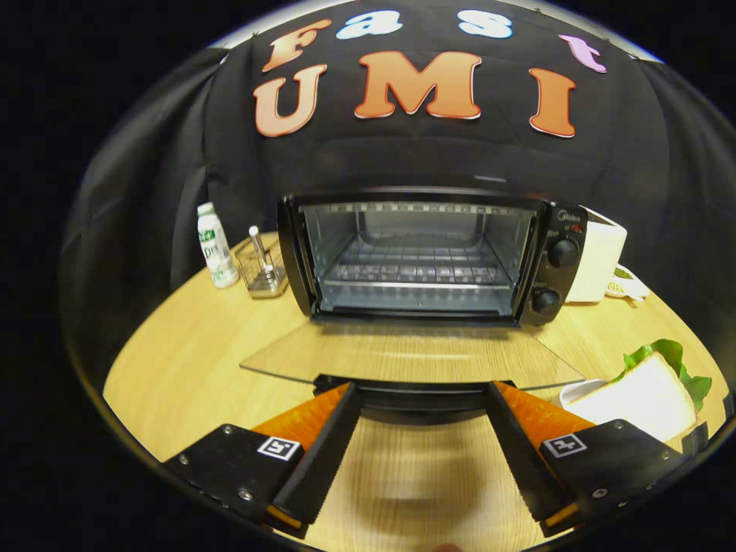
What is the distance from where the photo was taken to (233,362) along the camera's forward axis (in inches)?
11.45

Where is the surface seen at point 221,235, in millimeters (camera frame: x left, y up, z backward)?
(301, 94, -442)

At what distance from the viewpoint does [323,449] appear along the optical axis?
0.253 feet

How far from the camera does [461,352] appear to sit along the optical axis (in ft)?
0.857

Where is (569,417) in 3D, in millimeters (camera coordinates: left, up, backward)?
(-86, -74, -67)

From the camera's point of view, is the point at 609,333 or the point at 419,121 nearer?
the point at 609,333

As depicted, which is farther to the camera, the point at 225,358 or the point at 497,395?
the point at 225,358

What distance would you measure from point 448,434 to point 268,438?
177 mm

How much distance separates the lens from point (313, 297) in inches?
12.16

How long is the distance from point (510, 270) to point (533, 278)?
0.041m

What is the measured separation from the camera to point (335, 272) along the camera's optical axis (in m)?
0.336

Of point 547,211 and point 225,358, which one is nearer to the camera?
point 547,211

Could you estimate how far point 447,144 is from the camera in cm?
57.0

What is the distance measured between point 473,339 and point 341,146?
26.63 inches

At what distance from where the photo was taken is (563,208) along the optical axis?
180 millimetres

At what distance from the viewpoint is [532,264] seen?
0.221 meters

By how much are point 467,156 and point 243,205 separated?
804 millimetres

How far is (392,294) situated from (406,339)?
6.8 cm

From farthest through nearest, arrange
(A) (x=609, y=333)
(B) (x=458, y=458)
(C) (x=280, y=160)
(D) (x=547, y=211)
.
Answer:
(C) (x=280, y=160) → (A) (x=609, y=333) → (D) (x=547, y=211) → (B) (x=458, y=458)

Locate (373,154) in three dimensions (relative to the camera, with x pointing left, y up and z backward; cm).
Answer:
(0.1, 39.4, -63.7)

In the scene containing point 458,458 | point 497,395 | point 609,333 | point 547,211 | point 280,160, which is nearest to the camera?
point 497,395

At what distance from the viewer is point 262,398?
236 millimetres

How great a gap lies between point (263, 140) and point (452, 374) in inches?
36.56
